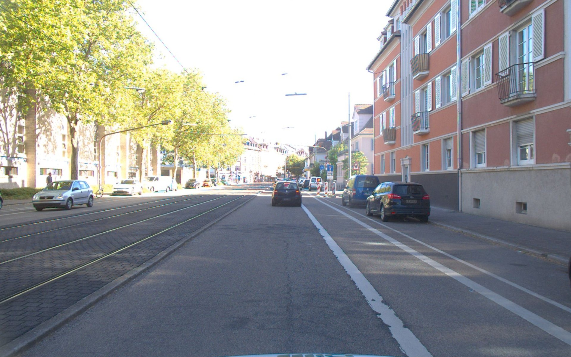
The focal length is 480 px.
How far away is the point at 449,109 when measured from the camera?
23.7 meters

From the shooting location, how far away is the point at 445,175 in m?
24.3

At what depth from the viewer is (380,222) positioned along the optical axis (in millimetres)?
17833

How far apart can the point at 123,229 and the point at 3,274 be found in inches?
253

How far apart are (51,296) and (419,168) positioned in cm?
2548

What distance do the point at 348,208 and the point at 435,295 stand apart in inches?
791

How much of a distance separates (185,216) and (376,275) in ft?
38.5

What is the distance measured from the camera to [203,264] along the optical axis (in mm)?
8674

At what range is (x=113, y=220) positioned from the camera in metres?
16.3

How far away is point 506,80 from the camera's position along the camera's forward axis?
1766 cm

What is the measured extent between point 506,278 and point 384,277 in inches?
79.2

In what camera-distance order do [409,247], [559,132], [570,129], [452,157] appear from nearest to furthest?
[409,247], [570,129], [559,132], [452,157]

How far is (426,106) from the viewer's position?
28381 mm

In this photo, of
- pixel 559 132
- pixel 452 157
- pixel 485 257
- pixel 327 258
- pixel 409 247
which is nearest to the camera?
pixel 327 258

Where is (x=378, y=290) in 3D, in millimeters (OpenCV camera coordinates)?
(1237, 1535, 6746)

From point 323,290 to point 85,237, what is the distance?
718 cm

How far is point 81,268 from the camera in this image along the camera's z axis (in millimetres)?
7559

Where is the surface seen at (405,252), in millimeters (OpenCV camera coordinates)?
(2520, 1610, 10515)

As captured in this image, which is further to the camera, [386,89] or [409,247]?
[386,89]

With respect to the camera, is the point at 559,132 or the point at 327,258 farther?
the point at 559,132

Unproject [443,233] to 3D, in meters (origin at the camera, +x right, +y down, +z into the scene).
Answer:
(4.68, 1.67, 14.67)

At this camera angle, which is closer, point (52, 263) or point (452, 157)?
point (52, 263)

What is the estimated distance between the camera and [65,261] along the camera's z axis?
811 cm
